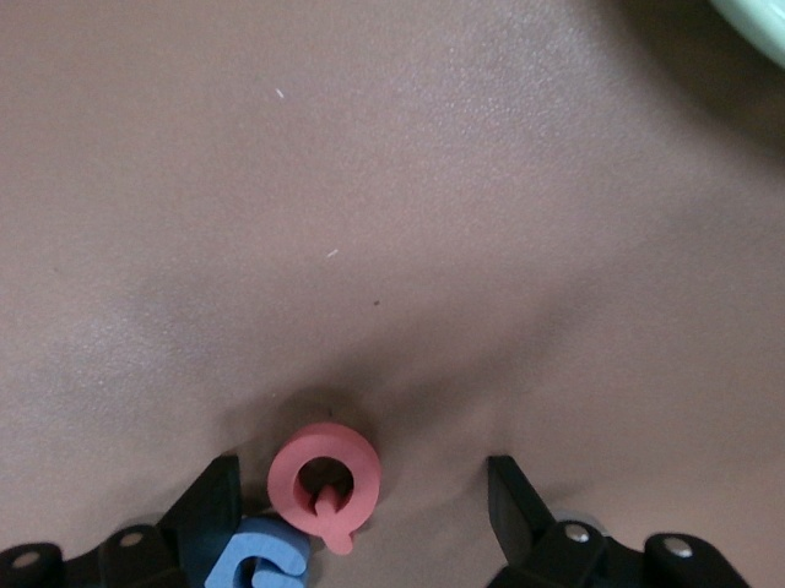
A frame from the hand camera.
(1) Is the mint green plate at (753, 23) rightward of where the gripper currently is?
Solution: Yes.
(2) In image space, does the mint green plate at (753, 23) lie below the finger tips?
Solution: No.
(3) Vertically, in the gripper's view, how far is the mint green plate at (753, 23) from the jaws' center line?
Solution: Up: 4.8 inches.
